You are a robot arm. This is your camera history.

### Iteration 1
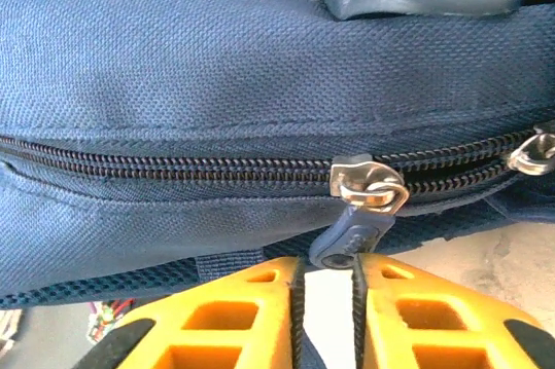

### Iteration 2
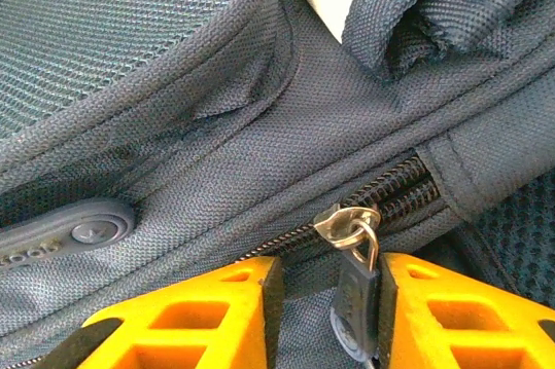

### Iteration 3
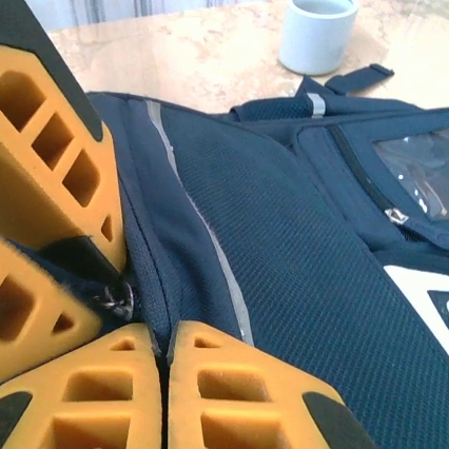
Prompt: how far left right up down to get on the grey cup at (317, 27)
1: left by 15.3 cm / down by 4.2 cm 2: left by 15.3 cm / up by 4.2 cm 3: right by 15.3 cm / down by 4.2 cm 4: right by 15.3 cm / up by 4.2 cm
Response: 4: right by 15.3 cm / up by 4.2 cm

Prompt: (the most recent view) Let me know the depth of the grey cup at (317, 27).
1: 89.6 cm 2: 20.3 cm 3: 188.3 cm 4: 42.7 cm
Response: 4: 42.7 cm

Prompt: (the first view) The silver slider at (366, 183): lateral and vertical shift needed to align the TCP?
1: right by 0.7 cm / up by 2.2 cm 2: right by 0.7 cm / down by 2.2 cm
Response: 1: right by 0.7 cm / up by 2.2 cm

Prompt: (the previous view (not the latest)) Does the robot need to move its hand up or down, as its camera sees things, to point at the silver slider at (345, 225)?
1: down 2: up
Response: 2: up

